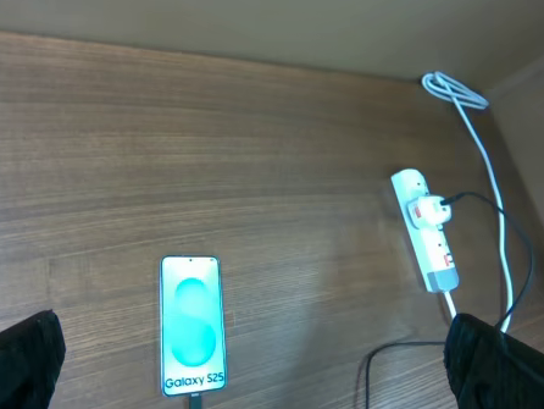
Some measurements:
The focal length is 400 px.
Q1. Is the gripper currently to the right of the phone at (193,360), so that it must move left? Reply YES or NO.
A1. YES

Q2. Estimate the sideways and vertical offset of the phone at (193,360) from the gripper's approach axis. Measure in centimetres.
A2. It's 7.2 cm left and 27.4 cm down.

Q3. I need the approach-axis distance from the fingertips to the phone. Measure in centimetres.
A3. About 22.8 cm along the axis.

